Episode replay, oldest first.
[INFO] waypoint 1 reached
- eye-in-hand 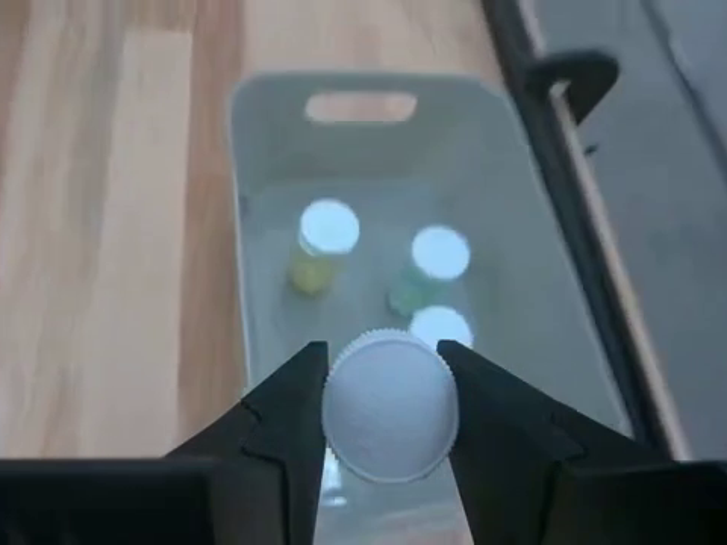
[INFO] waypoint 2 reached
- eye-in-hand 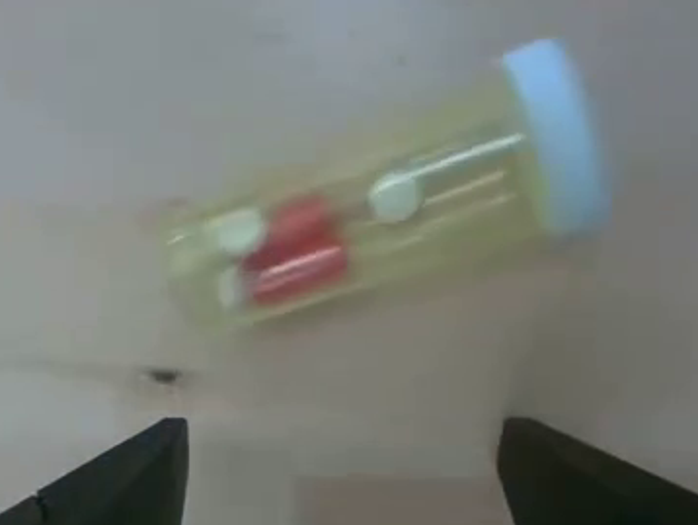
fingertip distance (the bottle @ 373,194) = 4.2 cm
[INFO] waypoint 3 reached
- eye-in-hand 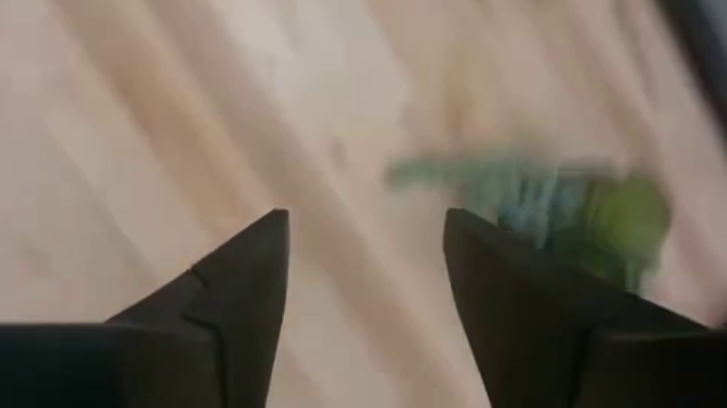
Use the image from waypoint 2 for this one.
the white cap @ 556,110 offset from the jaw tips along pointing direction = 1.1 cm
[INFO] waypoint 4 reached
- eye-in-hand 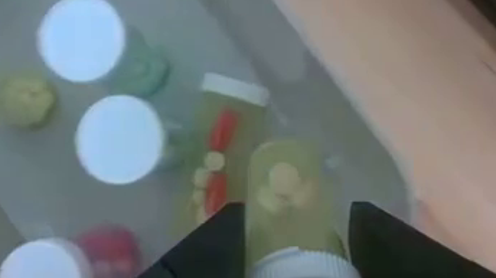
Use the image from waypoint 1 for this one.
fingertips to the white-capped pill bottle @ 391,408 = 2.4 cm
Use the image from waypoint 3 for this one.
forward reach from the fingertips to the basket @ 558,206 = 17.1 cm
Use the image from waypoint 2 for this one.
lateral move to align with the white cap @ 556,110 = 3.3 cm to the right
